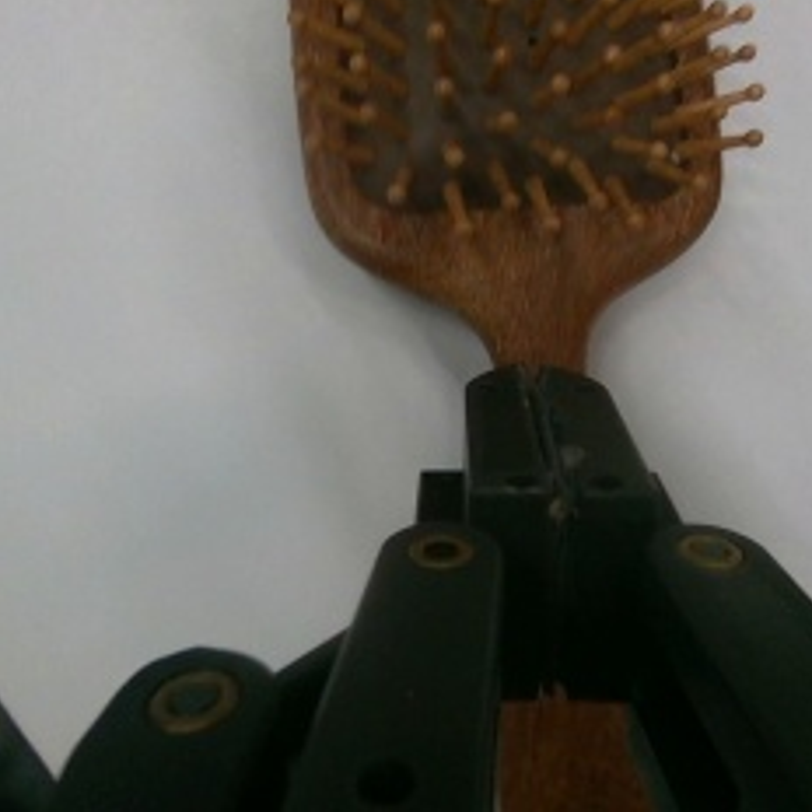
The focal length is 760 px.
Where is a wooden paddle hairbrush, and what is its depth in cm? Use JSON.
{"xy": [512, 110], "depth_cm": 13.3}
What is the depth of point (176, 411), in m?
0.146
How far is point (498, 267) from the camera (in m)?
0.131
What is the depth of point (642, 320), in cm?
16.0
